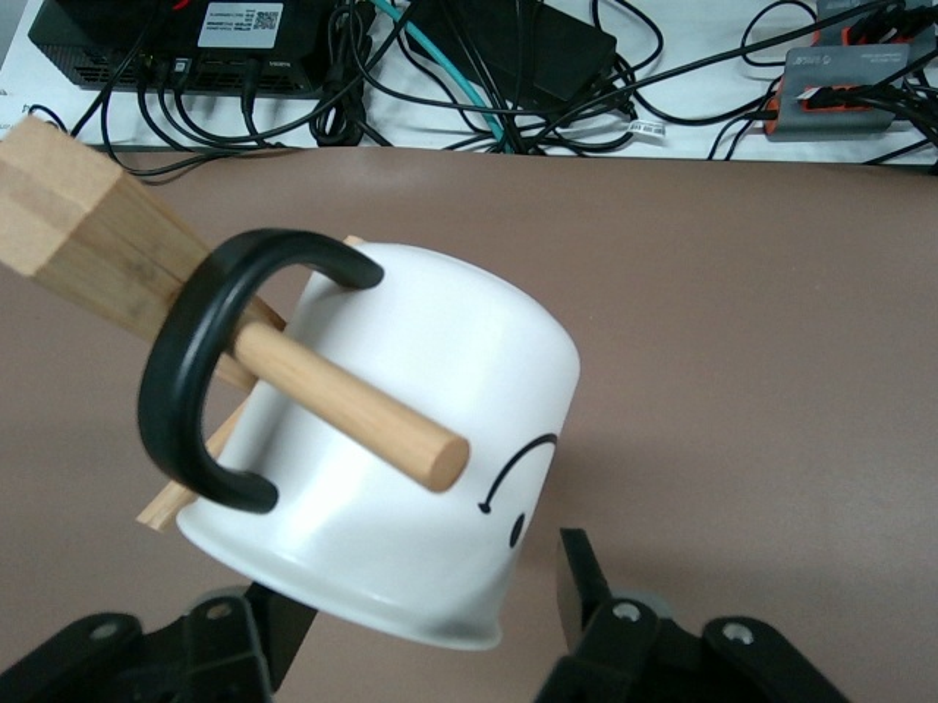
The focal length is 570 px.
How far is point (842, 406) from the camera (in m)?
0.410
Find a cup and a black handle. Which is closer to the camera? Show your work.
Cup: at (396, 557), depth: about 12.5 cm
Black handle: at (197, 333), depth: about 10.2 cm
Compare the depths: 10.2 < 12.5
Closer: black handle
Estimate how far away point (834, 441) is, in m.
0.403
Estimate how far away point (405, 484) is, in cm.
12.5
